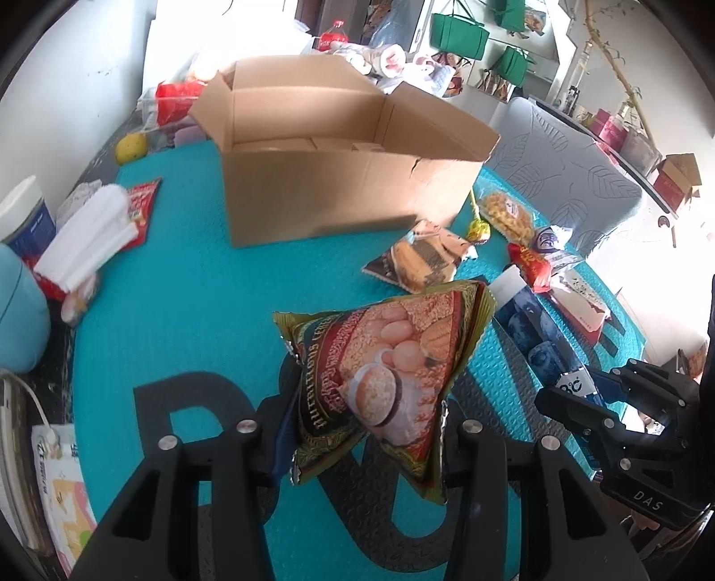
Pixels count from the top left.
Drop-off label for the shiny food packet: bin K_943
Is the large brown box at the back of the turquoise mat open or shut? Open at the top
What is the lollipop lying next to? A bag of food and other small packets
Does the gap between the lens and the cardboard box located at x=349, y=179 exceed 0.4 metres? no
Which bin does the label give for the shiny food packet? The label gives bin K_943.
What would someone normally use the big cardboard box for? It is normally used for storing, packing or carrying things.
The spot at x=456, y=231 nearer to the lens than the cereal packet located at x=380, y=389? no
